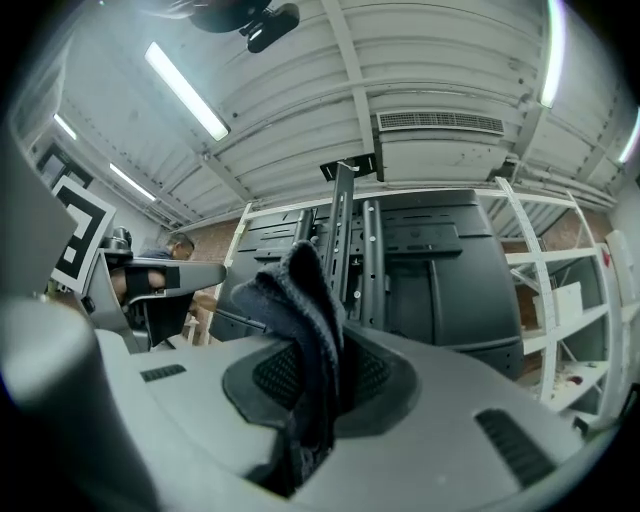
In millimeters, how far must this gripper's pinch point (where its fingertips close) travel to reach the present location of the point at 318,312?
42

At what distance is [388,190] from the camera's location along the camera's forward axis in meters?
1.499

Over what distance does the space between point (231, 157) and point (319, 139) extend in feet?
4.356

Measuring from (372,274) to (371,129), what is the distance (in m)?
1.490

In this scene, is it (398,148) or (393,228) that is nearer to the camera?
(393,228)

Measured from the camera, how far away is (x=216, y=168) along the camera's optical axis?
184.7cm

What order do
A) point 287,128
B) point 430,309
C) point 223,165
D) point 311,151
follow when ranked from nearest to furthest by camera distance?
point 430,309 < point 287,128 < point 311,151 < point 223,165

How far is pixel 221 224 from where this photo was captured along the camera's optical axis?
2.787m

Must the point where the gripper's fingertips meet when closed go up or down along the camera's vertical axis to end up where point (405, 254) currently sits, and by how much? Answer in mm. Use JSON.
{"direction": "up", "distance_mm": 49}

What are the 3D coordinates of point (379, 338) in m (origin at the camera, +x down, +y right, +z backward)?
(0.046, 0.030, -0.072)

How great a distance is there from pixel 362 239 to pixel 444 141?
1.432 metres

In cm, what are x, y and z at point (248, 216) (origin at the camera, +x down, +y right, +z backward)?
(-30.9, -62.7, -118.8)

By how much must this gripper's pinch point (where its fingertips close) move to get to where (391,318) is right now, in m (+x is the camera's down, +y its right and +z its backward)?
(0.118, 0.186, -0.251)

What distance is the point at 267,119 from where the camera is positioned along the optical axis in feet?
4.238

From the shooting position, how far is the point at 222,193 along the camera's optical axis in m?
2.527

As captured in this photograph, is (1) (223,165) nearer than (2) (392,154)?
No

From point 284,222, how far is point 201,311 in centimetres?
232.9

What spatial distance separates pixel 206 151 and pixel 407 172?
2.258m

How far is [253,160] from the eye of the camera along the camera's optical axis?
1.836 metres

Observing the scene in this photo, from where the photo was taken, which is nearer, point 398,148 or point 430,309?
point 430,309

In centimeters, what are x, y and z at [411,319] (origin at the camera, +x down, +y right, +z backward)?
(17.0, 22.6, -33.7)

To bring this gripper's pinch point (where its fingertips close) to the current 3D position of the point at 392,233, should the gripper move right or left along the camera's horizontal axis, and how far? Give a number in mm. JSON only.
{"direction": "right", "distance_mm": 192}

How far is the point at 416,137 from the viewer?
3.316 ft

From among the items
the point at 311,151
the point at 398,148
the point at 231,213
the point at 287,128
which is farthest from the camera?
the point at 231,213

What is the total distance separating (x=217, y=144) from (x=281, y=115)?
1.061m

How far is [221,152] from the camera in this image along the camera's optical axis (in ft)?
5.586

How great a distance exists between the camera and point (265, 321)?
0.077 meters
